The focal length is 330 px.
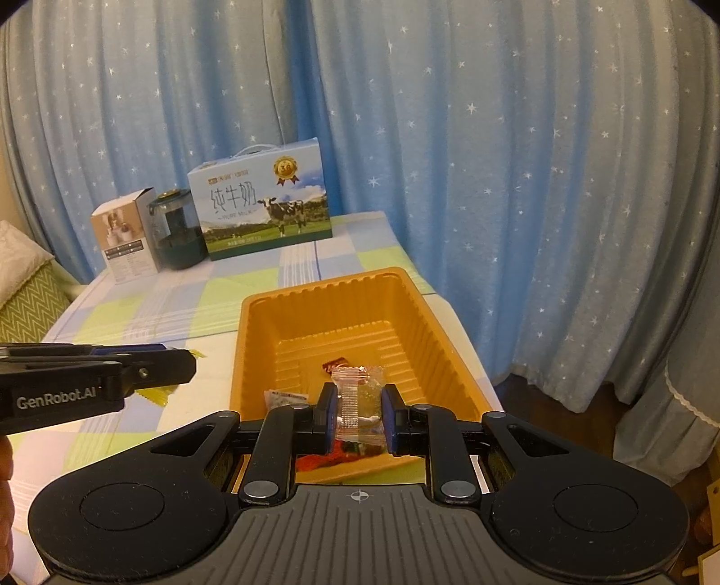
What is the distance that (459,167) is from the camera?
75.8 centimetres

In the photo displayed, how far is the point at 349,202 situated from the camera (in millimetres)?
843

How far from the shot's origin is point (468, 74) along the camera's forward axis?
60.9cm

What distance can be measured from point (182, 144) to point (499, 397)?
139.1 centimetres

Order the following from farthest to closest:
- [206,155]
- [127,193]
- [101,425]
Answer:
1. [127,193]
2. [206,155]
3. [101,425]

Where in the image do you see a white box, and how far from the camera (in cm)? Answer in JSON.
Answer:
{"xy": [124, 234], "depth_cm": 61.4}

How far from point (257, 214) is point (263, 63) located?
38.1 cm

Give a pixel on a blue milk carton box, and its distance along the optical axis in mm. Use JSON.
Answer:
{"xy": [263, 198], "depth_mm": 637}

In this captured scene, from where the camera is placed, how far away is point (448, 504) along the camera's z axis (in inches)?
2.13

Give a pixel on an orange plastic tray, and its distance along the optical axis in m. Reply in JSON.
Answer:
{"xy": [428, 317], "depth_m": 0.359}

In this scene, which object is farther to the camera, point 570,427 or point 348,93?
point 570,427

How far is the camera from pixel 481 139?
0.70 metres

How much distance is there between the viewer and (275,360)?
41.6 cm

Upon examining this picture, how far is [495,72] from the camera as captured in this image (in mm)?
587

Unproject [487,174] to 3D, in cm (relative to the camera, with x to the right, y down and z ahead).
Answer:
(31.9, -33.6, 74.3)

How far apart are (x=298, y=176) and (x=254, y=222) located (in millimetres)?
131

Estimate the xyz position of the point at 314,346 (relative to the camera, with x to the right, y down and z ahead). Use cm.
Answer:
(-5.6, 4.5, 43.5)

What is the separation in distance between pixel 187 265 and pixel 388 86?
617 mm

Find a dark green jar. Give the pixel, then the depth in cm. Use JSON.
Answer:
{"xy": [176, 234], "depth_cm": 66.3}

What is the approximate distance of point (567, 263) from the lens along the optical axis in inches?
34.91

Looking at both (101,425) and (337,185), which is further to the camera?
(337,185)
